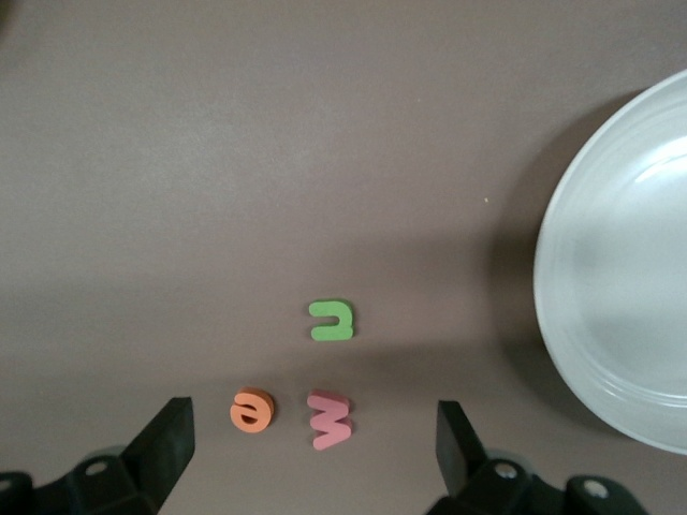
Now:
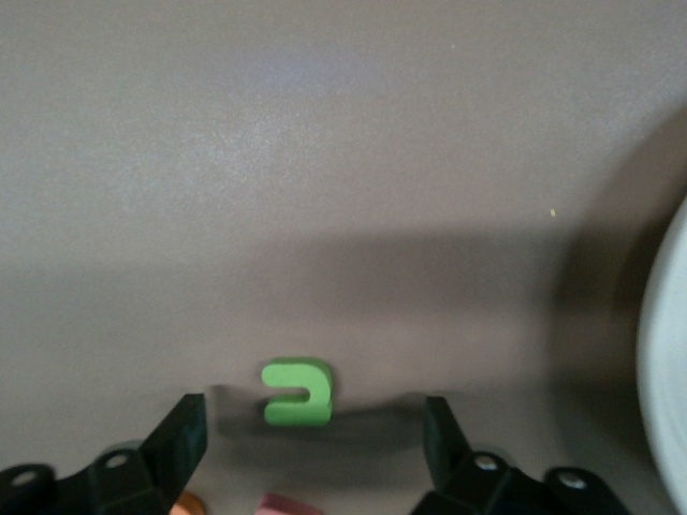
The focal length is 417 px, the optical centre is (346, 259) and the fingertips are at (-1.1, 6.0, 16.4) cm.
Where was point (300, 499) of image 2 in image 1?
[336, 391]
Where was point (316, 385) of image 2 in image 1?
[343, 314]
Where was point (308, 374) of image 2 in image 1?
[338, 308]
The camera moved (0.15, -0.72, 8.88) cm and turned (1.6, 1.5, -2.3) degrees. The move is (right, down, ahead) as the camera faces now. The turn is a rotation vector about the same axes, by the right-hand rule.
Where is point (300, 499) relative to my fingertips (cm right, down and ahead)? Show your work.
Same point in image 1: (336, 391)
Lens distortion: small
Without the rotation = (336, 391) rotated by (-1.6, -1.5, 2.3) degrees = (319, 403)
Disparity in y = 403 − 499 = -96 px
Pixels from centre = 403 − 259 = 144 px
Depth = (focal length × move down − pixels from centre × move ahead) ÷ disparity = (417 × (-0.72) − 144 × 8.88) ÷ (-96) = (-300.24 − 1278.72) ÷ (-96) = -1578.96 ÷ (-96) = 16.4 cm
Right of the camera = (x − centre x) × depth ÷ focal length = (300 − 346) × 16.4 ÷ 417 = -1.8 cm
Down from the camera = (y − centre y) × depth ÷ focal length = (499 − 259) × 16.4 ÷ 417 = 9.4 cm
From the fingertips = (right, down, depth) − fingertips = (-1.8, 9.4, 16.4) − (-1.1, 6.0, 16.4) = (-0.7, 3.4, 0.0) cm
Would the fingertips close on that exact spot? no
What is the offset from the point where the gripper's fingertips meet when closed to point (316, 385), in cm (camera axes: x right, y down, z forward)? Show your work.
Same point in image 1: (343, 314)
Lens distortion: small
Without the rotation = (343, 314) rotated by (-1.6, -1.5, 2.3) degrees = (330, 326)
Disparity in y = 326 − 385 = -59 px
Pixels from centre = 326 − 259 = 67 px
Depth = (focal length × move down − pixels from centre × move ahead) ÷ disparity = (417 × (-0.72) − 67 × 8.88) ÷ (-59) = (-300.24 − 594.96) ÷ (-59) = -895.2 ÷ (-59) = 15.2 cm
Right of the camera = (x − centre x) × depth ÷ focal length = (316 − 346) × 15.2 ÷ 417 = -1.1 cm
Down from the camera = (y − centre y) × depth ÷ focal length = (385 − 259) × 15.2 ÷ 417 = 4.6 cm
From the fingertips = (right, down, depth) − fingertips = (-1.1, 4.6, 15.2) − (-1.1, 6.0, 16.4) = (0.0, -1.4, -1.2) cm
Would the fingertips close on that exact spot? maybe
